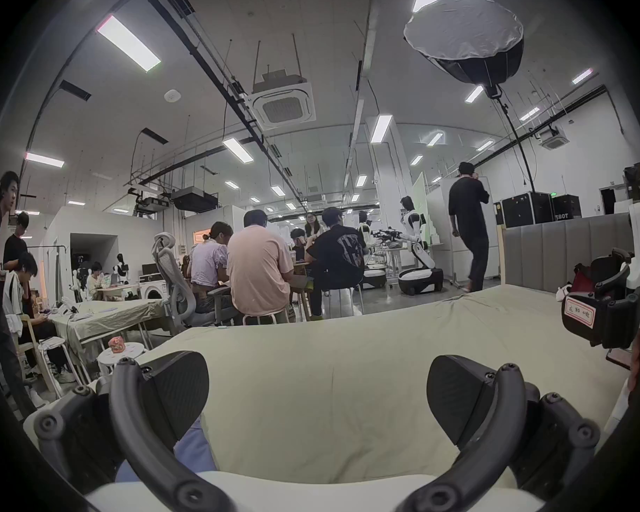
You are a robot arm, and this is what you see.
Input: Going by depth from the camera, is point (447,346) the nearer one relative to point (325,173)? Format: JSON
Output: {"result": true}
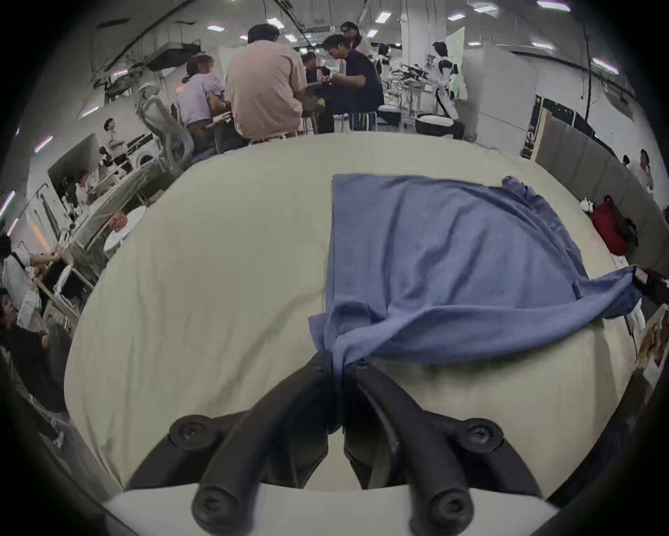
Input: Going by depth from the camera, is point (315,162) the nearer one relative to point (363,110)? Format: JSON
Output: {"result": true}
